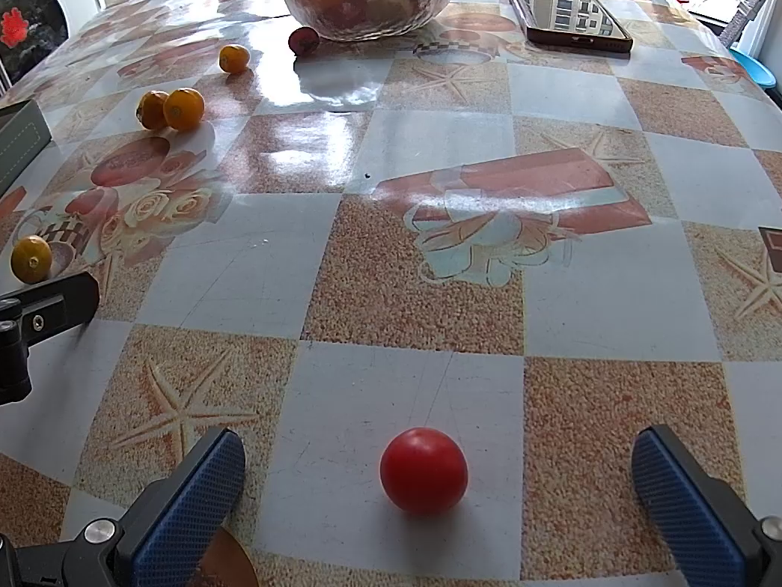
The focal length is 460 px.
[request] If I want to set a napkin beside the phone on the side facing the red tomato at (424,471), which side of the phone is that in the image, left or right? Return JSON.
[reply] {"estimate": "left"}
[request] Sliding a ruler held flat across the picture from its top edge downward, which of the red tomato at (424,471) or the phone does the ruler reach first? Return JSON.
[reply] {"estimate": "the phone"}
[request] After turning the image a quarter turn clockwise, would the phone sit below or above the red tomato at (424,471)? Return JSON.
[reply] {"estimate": "below"}
[request] If I flick the patterned glossy cloth at (536,254) sideways toward whichever left-or-right border of the image is closest, does it go right or left? Return JSON.
[reply] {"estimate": "right"}
[request] Would a depth camera at this viewpoint give the red tomato at (424,471) a greater depth reading than the phone? Return JSON.
[reply] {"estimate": "no"}
[request] If the image were displayed upside down on a monitor, which of the red tomato at (424,471) or the phone would a viewer see further up the screen? Return JSON.
[reply] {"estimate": "the red tomato"}
